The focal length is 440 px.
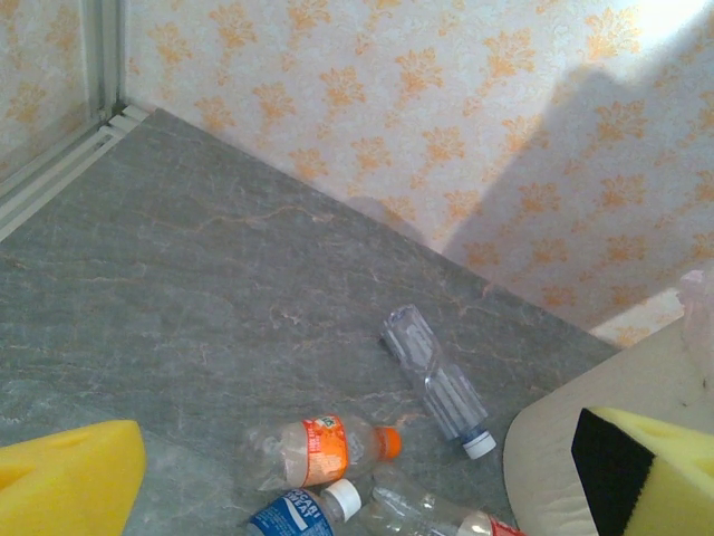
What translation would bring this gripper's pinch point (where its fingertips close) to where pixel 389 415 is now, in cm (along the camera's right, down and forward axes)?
(4.1, 12.8, 39.3)

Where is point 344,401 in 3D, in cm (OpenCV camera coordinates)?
(-0.8, 14.3, 47.5)

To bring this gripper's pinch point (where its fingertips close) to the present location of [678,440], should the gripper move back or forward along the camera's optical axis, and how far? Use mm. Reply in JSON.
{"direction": "back", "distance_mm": 22}

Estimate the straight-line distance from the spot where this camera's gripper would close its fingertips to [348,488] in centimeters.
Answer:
32.8

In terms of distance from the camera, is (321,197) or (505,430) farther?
(321,197)

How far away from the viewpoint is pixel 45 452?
0.250ft

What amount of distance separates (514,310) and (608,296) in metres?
0.137

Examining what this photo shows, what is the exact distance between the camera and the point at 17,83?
18.26 inches

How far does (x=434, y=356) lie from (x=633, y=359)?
0.624 ft

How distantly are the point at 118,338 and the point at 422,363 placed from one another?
1.032 feet

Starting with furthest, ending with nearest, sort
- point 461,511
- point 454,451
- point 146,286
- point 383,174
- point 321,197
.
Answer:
1. point 321,197
2. point 383,174
3. point 454,451
4. point 146,286
5. point 461,511

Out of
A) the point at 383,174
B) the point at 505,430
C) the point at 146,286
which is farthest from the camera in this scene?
the point at 383,174

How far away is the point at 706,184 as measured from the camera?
49.6 centimetres

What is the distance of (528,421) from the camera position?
1.646 feet

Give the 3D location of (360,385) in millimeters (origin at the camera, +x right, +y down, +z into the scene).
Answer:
(11, 131, 493)

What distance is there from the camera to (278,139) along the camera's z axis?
601 mm

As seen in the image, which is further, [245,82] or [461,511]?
[245,82]

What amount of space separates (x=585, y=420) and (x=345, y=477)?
0.348 meters

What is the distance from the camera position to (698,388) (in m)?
0.316

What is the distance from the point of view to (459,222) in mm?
624

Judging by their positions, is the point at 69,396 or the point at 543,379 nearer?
the point at 69,396

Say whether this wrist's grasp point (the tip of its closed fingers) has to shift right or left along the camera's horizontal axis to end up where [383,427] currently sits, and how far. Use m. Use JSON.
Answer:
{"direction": "right", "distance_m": 0.031}

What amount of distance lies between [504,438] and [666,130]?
39.1 centimetres

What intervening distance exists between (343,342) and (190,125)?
0.374 metres

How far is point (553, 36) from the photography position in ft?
1.419

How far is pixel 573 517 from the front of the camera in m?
0.383

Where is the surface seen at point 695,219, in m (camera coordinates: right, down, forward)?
(0.419, -0.060, 0.529)
